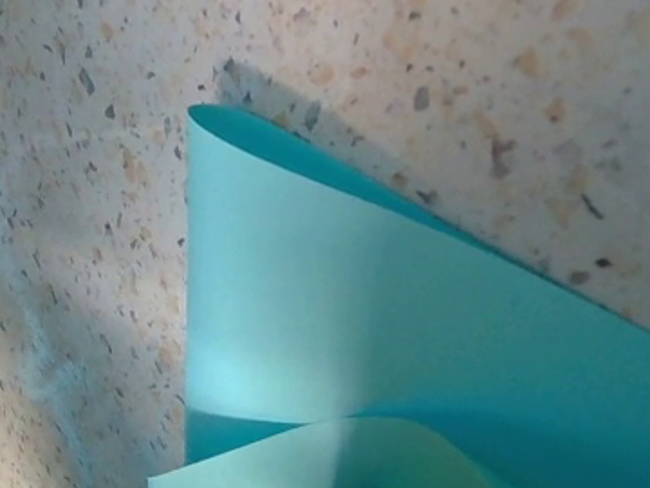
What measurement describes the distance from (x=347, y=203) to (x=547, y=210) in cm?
2.3

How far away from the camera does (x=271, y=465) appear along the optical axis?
102 mm

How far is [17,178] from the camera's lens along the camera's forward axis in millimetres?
148

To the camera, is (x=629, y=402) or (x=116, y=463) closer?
(x=629, y=402)

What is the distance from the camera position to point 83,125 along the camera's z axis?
0.393 ft

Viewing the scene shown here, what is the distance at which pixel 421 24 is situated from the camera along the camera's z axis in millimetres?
65

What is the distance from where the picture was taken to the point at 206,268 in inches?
3.89

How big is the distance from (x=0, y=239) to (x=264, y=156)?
0.109 m

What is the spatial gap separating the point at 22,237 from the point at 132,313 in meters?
0.046

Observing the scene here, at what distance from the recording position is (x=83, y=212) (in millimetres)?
130

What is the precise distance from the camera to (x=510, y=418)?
0.070 meters

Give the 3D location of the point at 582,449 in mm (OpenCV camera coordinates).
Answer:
(24, 19, 65)

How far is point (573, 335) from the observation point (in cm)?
6.2

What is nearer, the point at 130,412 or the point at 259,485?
the point at 259,485

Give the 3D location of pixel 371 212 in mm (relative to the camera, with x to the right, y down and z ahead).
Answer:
(5, -3, 74)

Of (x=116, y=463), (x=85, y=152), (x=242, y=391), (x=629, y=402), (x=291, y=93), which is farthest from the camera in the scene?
(x=116, y=463)

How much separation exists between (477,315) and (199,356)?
53mm

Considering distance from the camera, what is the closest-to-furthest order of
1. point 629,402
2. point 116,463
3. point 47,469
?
point 629,402
point 116,463
point 47,469

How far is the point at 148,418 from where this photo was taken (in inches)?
5.33

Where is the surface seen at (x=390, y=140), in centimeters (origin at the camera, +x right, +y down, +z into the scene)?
(0.7, -1.0, 7.2)

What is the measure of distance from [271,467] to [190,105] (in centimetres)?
5.3

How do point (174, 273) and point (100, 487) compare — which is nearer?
point (174, 273)

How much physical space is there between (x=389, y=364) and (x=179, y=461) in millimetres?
68
